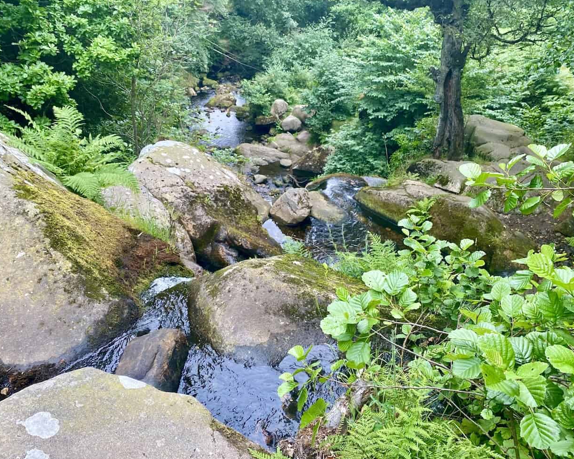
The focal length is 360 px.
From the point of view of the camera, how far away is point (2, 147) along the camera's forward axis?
12.5 ft

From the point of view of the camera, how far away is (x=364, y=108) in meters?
9.69

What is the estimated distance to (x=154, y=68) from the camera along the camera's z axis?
795cm

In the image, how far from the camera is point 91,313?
2892 mm

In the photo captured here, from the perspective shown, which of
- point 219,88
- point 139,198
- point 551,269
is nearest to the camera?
point 551,269

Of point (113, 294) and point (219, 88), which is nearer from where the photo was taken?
point (113, 294)

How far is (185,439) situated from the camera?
1836 millimetres

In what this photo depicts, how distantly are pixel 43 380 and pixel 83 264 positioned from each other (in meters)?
0.98

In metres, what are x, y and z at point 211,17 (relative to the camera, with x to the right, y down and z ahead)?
(-4.04, -11.38, 19.33)

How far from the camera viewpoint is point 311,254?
20.1 feet

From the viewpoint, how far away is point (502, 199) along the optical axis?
610 centimetres

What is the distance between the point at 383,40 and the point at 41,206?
950cm

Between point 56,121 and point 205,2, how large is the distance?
14.7 m

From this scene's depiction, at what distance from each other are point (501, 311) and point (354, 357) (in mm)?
551

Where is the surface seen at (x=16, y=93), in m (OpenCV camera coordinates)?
(-4.50, -2.26, 6.02)

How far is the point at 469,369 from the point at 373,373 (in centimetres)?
95

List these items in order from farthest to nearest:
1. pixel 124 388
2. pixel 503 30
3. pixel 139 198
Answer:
1. pixel 503 30
2. pixel 139 198
3. pixel 124 388

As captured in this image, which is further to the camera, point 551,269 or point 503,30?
point 503,30

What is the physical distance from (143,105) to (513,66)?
1021 cm

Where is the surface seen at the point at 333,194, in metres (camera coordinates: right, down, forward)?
(1.07, -0.79, 8.15)

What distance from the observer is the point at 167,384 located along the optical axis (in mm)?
2659

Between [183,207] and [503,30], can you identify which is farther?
[503,30]

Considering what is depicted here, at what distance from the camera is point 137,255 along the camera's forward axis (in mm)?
3830
